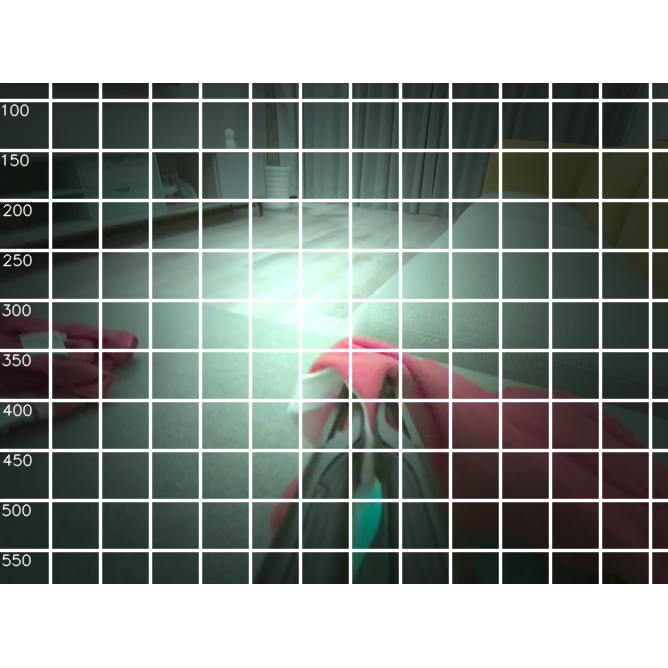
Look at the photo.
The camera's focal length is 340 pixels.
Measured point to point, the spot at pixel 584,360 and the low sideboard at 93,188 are 2.2 m apart.
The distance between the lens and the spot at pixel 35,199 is 1.8 m.
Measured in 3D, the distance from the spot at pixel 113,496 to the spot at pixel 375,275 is 1.7 m.
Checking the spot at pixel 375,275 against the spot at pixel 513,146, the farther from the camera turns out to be the spot at pixel 513,146.
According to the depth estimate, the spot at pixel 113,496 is 0.2 m from the camera.
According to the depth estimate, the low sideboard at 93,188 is 1.9 m from the camera.
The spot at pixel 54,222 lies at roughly 1.9 m from the camera.
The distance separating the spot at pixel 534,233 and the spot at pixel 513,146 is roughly 1.7 m.
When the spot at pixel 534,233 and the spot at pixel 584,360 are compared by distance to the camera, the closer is the spot at pixel 584,360.
